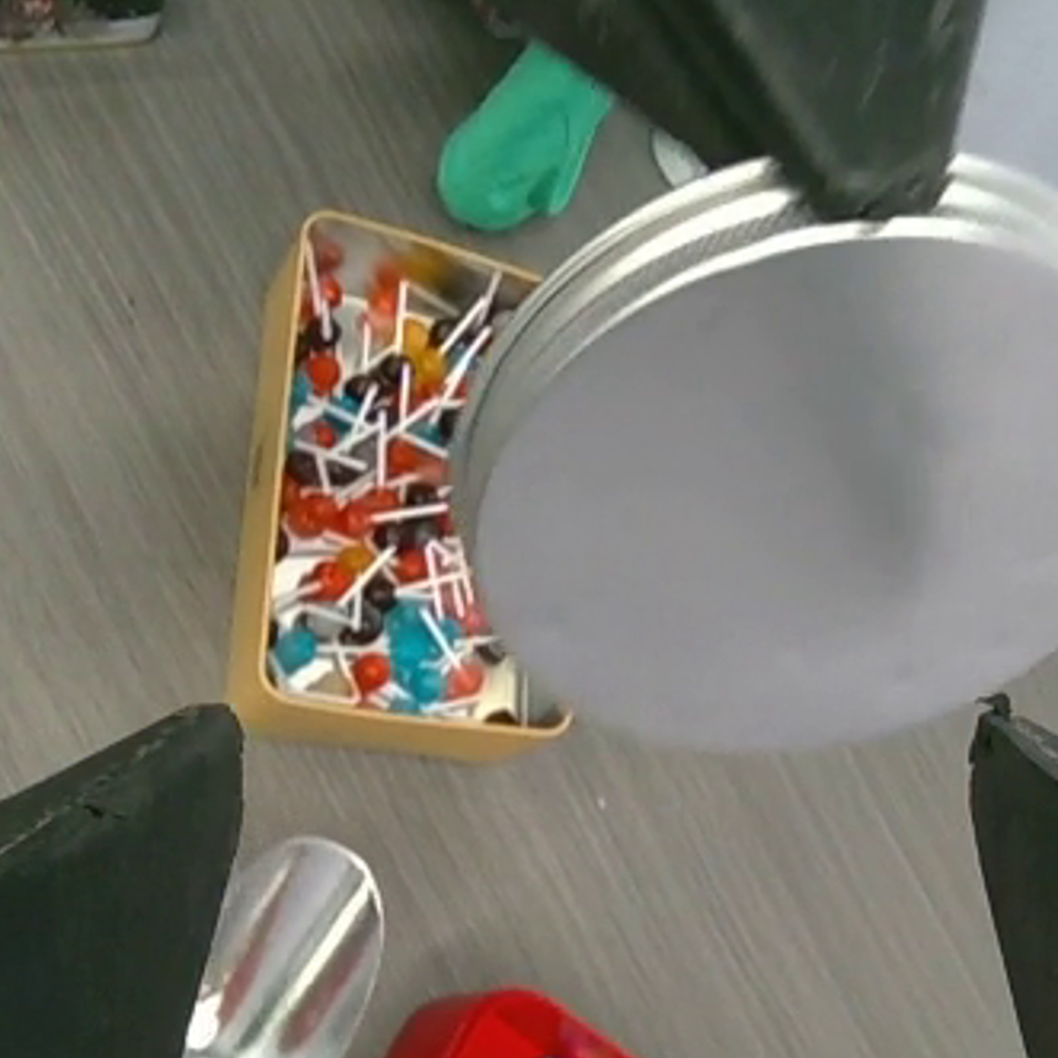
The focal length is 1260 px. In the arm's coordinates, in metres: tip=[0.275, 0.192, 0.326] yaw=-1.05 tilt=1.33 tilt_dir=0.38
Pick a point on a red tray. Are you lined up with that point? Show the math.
Red tray: at (525, 1030)
Going straight down, the gripper lands at: (118, 994)
Gap right in the picture ≈ 0.137 m
Gap up in the picture ≈ -0.004 m
Picture right, in the arm's axes = (cos(yaw), sin(yaw)) = (cos(-1.05), sin(-1.05)) = (0.498, -0.867)
Picture up, in the arm's axes = (-sin(yaw), cos(yaw)) = (0.867, 0.498)
Move = gap right · picture right + gap up · picture up = 0.137 · (0.498, -0.867) + (-0.004) · (0.867, 0.498) = (0.065, -0.121) m
New position = tip + move = (0.275, 0.192) + (0.065, -0.121) = (0.340, 0.071) m
Length of the move = √(0.065² + (-0.121)²) = 0.137 m
Lined up (within 0.02 m)? 0.137 ≥ 0.02, so no
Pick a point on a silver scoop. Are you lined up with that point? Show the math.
Silver scoop: at (289, 976)
Going straight down, the gripper lands at: (118, 994)
Gap right in the picture ≈ 0.052 m
Gap up in the picture ≈ 0.008 m
Picture right, in the arm's axes = (cos(yaw), sin(yaw)) = (cos(-1.05), sin(-1.05)) = (0.498, -0.867)
Picture up, in the arm's axes = (-sin(yaw), cos(yaw)) = (0.867, 0.498)
Move = gap right · picture right + gap up · picture up = 0.052 · (0.498, -0.867) + 0.008 · (0.867, 0.498) = (0.033, -0.041) m
New position = tip + move = (0.275, 0.192) + (0.033, -0.041) = (0.308, 0.151) m
Length of the move = √(0.033² + (-0.041)²) = 0.053 m
Lined up (within 0.02 m)? 0.053 ≥ 0.02, so no
